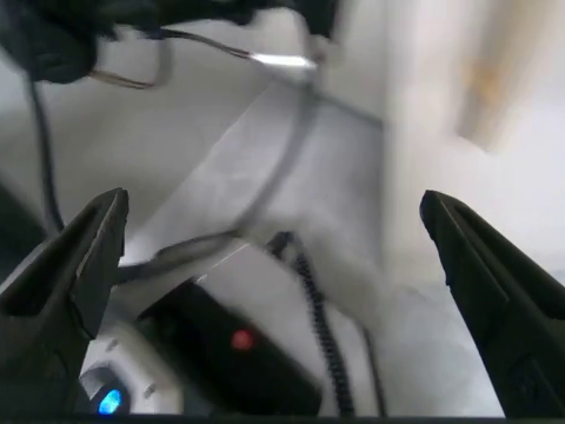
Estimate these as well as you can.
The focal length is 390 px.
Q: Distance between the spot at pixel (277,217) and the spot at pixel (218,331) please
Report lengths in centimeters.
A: Approximately 33.6 cm.
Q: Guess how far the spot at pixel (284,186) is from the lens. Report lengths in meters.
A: Approximately 0.904 m.
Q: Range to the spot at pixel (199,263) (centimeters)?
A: Approximately 69.4 cm.
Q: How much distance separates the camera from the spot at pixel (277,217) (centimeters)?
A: Approximately 88.5 cm.
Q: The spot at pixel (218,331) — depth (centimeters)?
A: Approximately 61.8 cm.
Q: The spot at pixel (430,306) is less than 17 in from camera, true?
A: No.
